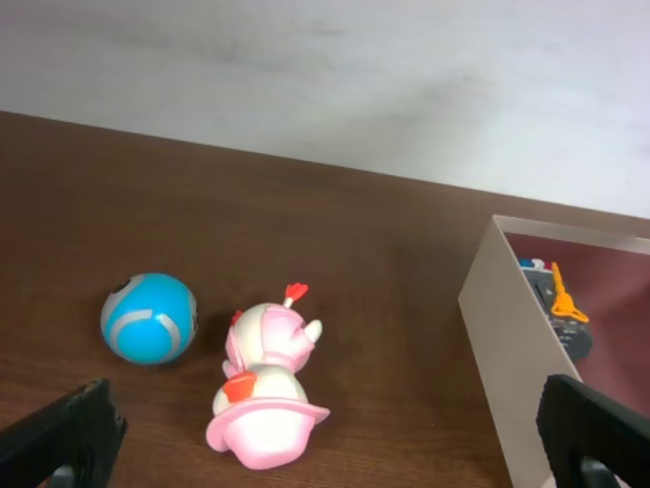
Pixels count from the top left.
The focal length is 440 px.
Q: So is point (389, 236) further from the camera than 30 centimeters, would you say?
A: Yep.
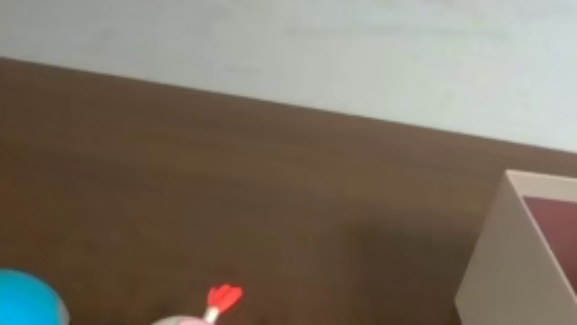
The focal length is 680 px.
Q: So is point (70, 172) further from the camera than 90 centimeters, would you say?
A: Nope.
